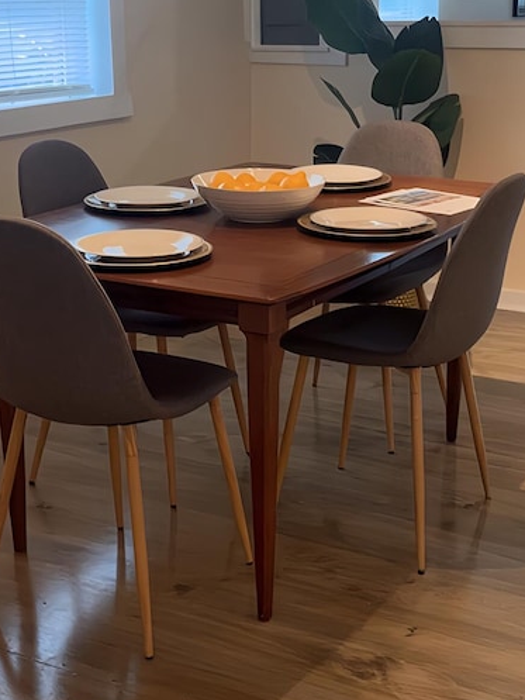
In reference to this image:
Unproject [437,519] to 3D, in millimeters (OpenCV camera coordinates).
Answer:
(439, 424, 2800)

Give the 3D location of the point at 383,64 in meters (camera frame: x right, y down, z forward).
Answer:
(0.48, -1.14, 4.37)

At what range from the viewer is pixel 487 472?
297 cm

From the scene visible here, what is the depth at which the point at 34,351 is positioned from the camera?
2.14m

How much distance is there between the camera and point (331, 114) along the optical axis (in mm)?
4927

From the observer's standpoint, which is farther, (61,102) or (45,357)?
(61,102)

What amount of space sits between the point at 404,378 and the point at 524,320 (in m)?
0.87

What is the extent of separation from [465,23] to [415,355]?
8.07 feet

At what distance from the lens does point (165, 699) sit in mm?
2118

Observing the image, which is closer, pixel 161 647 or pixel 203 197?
pixel 161 647

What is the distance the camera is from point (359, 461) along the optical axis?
10.4 ft

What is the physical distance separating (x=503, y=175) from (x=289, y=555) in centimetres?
245

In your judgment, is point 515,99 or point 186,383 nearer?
point 186,383

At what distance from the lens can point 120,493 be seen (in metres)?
2.75

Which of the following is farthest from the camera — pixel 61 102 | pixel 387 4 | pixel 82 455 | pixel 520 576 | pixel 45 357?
pixel 387 4

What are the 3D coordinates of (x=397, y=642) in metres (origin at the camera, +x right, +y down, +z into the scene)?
(0.28, 0.60, 2.29)

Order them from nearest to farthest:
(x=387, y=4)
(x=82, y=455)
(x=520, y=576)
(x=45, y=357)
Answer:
1. (x=45, y=357)
2. (x=520, y=576)
3. (x=82, y=455)
4. (x=387, y=4)

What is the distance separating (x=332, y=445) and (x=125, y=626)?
1082 mm

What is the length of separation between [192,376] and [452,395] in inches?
41.2

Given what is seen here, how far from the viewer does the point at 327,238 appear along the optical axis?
2485 millimetres

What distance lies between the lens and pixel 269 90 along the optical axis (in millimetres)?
5067

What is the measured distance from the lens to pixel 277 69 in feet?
16.4

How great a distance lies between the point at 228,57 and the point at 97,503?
2.63 metres
